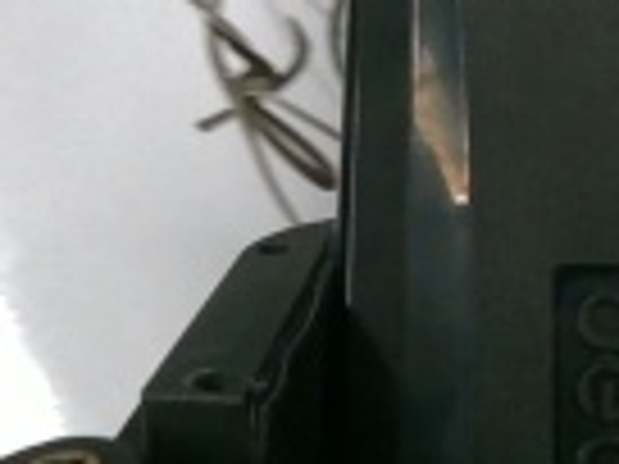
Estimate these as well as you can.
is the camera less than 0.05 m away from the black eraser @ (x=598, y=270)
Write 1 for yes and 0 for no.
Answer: 0
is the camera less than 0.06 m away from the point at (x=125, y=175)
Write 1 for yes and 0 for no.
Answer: 0
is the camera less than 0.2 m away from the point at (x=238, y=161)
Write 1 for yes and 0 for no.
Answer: 1
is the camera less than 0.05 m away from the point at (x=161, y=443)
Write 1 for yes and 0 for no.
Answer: 0
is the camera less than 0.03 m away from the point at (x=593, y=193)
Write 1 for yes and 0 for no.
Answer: 0
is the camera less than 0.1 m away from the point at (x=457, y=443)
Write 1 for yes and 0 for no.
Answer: 1
